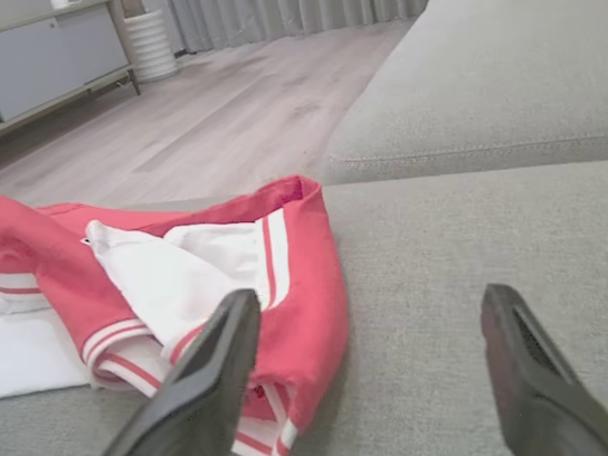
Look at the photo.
Would you say the spot at pixel 124,170 or the spot at pixel 396,15 is farther from the camera? Format: JSON
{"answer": "spot at pixel 396,15"}
What's the camera's distance to the spot at pixel 566,95? Use feet. A rough figure will do. Format: JSON
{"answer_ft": 2}
Please report the distance between the lens and the spot at pixel 510,101. Use feet. A rough figure will do. Format: JSON
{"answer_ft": 2}
What depth would a depth sensor at the camera report for the spot at pixel 29,154? Use feet. A rough figure will do. Format: JSON
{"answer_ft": 8}
